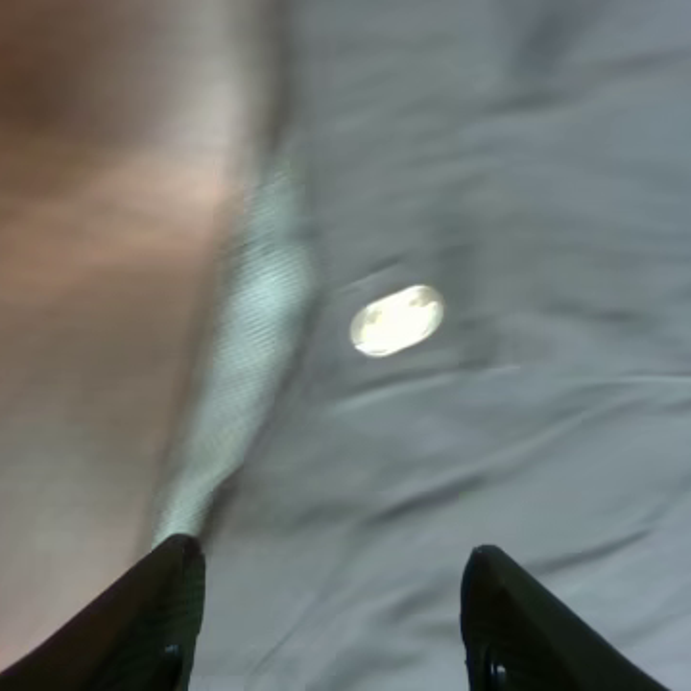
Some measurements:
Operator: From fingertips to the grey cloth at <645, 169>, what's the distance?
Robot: 5.7 inches
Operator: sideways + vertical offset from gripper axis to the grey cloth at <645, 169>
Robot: right: 3.4 inches; up: 1.6 inches
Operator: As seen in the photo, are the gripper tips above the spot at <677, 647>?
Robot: yes
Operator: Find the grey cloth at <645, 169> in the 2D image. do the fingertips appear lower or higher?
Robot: lower
